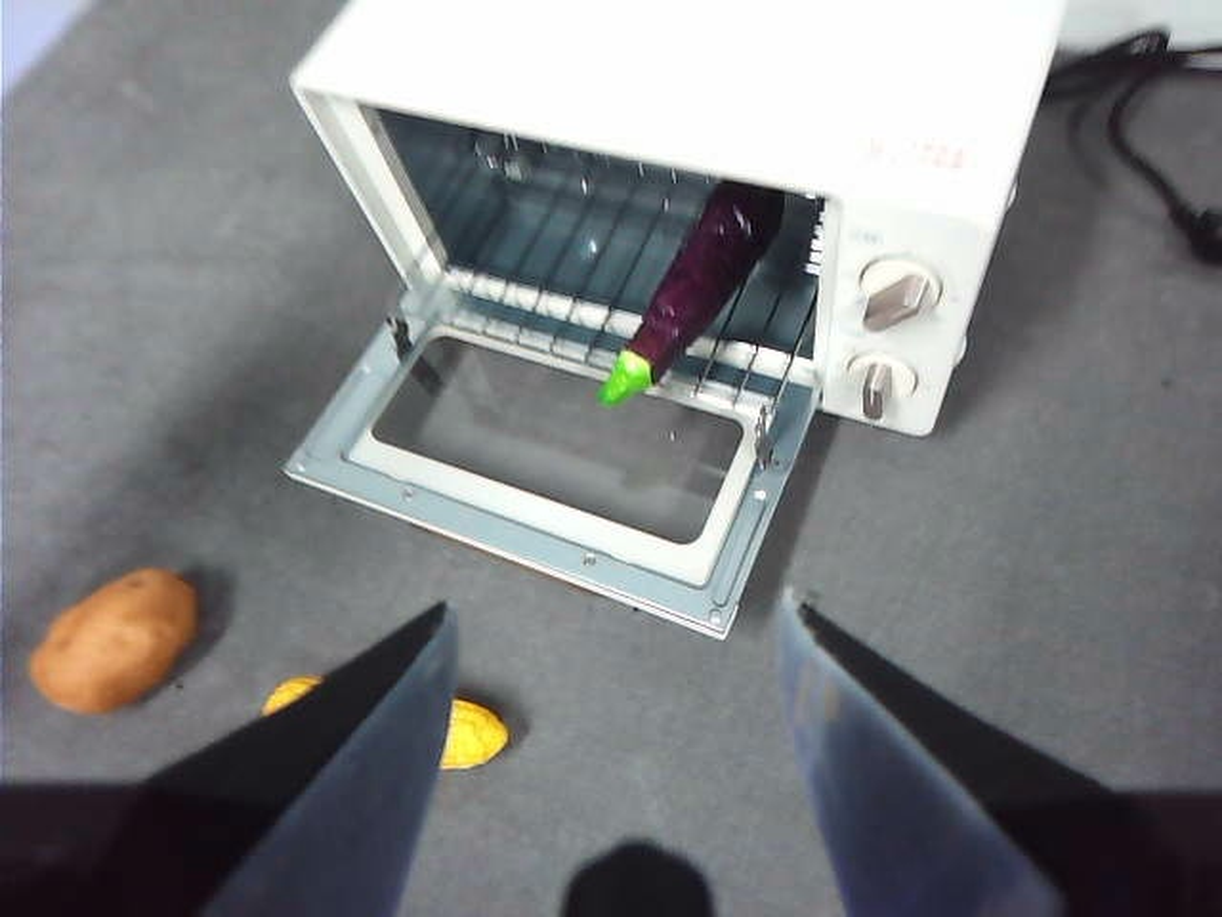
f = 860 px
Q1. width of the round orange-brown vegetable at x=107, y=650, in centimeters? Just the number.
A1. 6.3

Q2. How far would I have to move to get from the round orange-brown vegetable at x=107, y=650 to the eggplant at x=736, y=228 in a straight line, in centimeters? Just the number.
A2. 41.9

